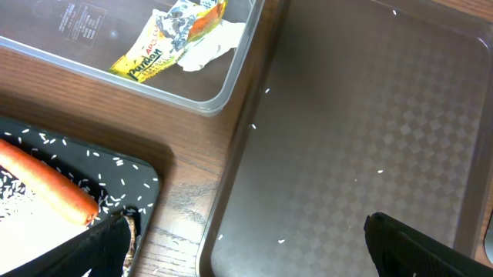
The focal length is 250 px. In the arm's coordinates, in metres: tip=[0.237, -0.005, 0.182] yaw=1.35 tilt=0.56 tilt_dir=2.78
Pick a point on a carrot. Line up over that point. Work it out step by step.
Carrot: pixel (65, 197)
Where the gripper would land: (232, 185)
Offset right in the image: about -0.164 m
Offset up in the image: about -0.011 m
Image right, in the arm's axes = (cos(yaw), sin(yaw)) = (cos(1.35), sin(1.35)) = (0.219, 0.976)
Image up, in the arm's axes = (-sin(yaw), cos(yaw)) = (-0.976, 0.219)
Move = offset right * image right + offset up * image up = -0.164 * (0.219, 0.976) + (-0.011) * (-0.976, 0.219) = (-0.025, -0.162) m
Target = tip + move = (0.237, -0.005) + (-0.025, -0.162) = (0.212, -0.167) m
Length of the move = sqrt((-0.025)^2 + (-0.162)^2) = 0.164 m
Already lined up (within 0.02 m)? 0.164 >= 0.02, so no
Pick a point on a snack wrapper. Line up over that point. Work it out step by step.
Snack wrapper: pixel (177, 27)
Where the gripper would land: (232, 185)
Offset right in the image: about -0.060 m
Offset up in the image: about 0.162 m
Image right, in the arm's axes = (cos(yaw), sin(yaw)) = (cos(1.35), sin(1.35)) = (0.219, 0.976)
Image up, in the arm's axes = (-sin(yaw), cos(yaw)) = (-0.976, 0.219)
Move = offset right * image right + offset up * image up = -0.060 * (0.219, 0.976) + 0.162 * (-0.976, 0.219) = (-0.171, -0.023) m
Target = tip + move = (0.237, -0.005) + (-0.171, -0.023) = (0.066, -0.028) m
Length of the move = sqrt((-0.171)^2 + (-0.023)^2) = 0.173 m
Already lined up (within 0.02 m)? 0.173 >= 0.02, so no
